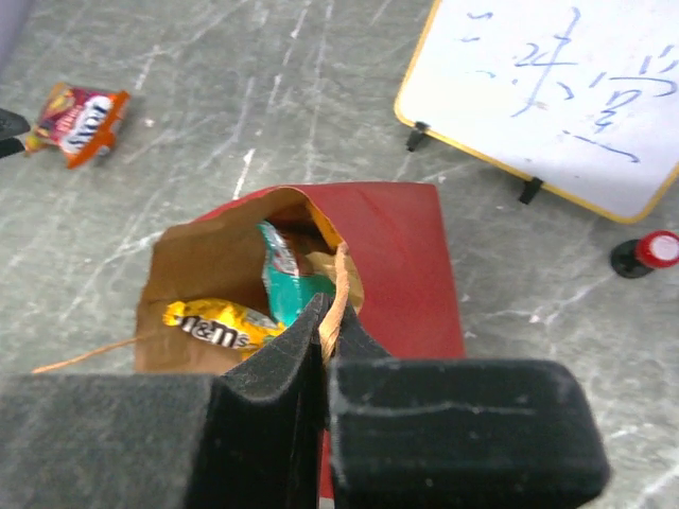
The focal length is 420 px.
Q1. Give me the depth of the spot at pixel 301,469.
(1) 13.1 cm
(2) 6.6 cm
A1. 2

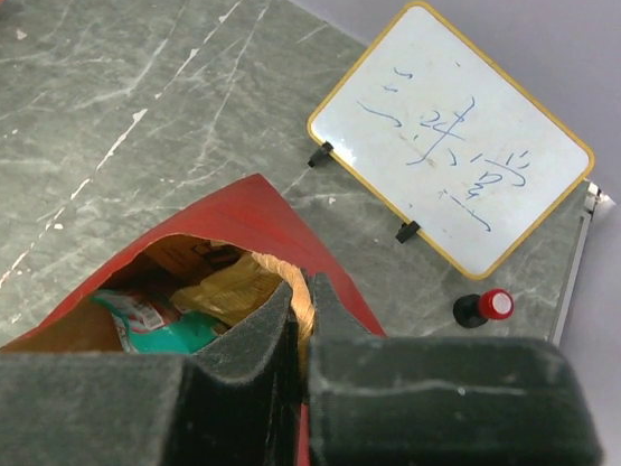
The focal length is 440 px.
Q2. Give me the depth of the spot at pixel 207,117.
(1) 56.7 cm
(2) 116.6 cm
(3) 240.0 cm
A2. 1

